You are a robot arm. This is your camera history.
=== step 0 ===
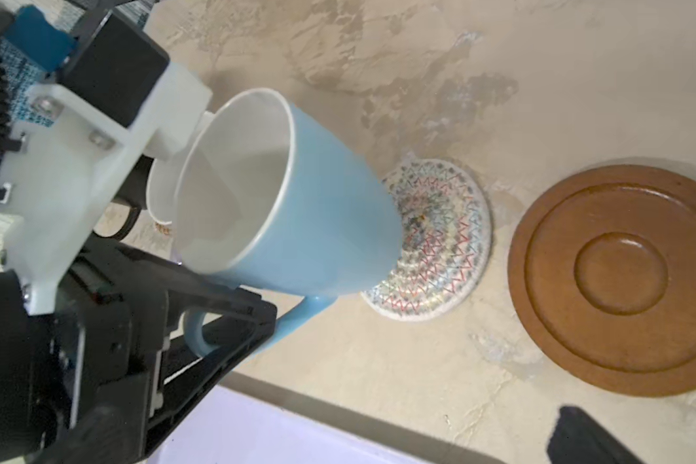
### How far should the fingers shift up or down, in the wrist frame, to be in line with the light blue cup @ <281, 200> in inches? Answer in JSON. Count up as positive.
{"up_in": 0.2}

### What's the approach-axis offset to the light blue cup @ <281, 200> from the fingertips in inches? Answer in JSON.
{"value_in": 3.6}

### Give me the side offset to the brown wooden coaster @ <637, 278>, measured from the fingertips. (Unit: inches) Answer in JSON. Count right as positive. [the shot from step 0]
{"right_in": 6.0}

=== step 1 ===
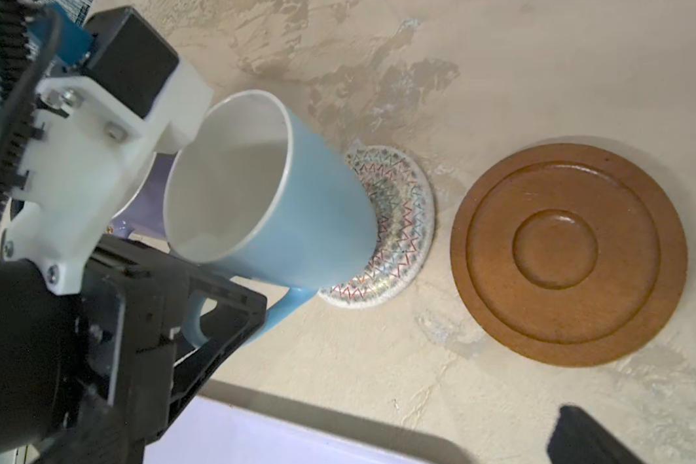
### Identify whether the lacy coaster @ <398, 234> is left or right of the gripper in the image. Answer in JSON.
{"value": "right"}

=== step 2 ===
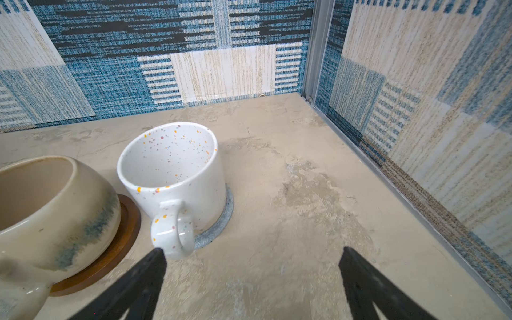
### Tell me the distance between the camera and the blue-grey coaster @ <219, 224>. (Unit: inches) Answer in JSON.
{"value_in": 8.6}

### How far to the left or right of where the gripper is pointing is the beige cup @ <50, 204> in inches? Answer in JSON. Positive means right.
{"right_in": -6.0}

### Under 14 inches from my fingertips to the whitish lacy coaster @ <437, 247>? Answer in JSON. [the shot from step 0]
{"value": true}

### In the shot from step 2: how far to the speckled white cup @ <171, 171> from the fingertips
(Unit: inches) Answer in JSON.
{"value_in": 6.9}

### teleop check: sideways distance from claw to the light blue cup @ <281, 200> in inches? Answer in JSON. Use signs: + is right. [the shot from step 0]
{"right_in": -0.8}

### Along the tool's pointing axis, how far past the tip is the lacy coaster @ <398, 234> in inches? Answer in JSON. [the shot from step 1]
{"value_in": 7.0}

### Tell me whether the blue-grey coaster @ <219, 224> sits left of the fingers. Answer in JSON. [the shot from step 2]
{"value": true}

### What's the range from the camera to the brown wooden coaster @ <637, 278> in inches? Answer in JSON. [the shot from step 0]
{"value_in": 8.7}

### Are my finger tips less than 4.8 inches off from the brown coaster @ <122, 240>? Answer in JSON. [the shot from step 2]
{"value": false}

